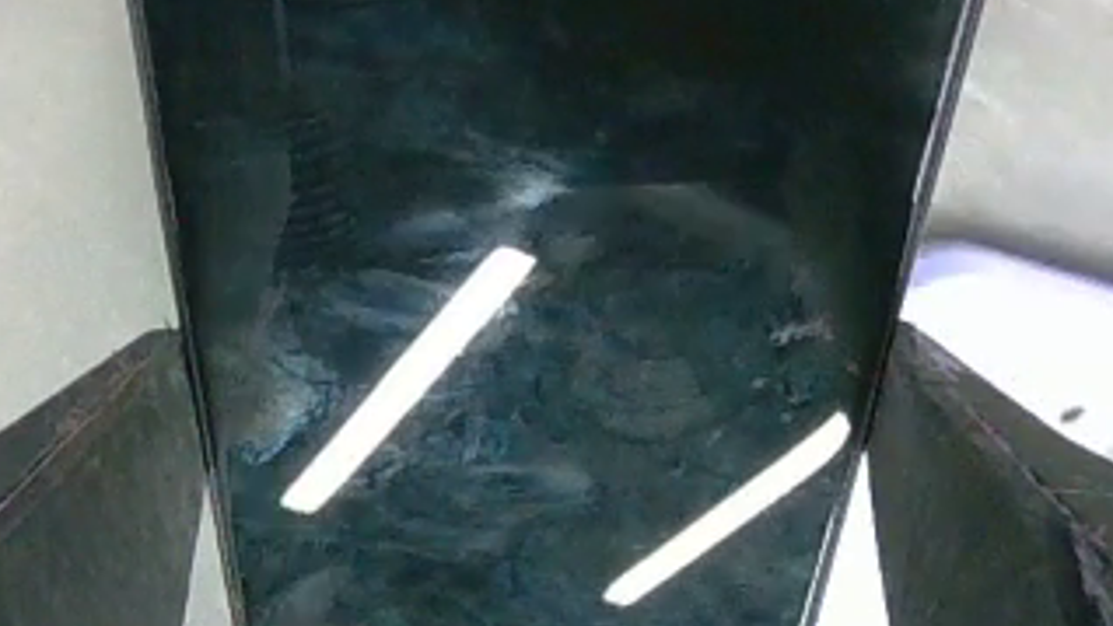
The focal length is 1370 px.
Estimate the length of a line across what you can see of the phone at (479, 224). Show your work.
Actual size ≈ 6.9 cm
Endpoints: (166, 217), (912, 235)
Size in pixels = √((912 - 166)² + (235 - 217)²) = 746 px
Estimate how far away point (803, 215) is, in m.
0.12
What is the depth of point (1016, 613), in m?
0.10
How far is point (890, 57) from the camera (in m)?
0.12
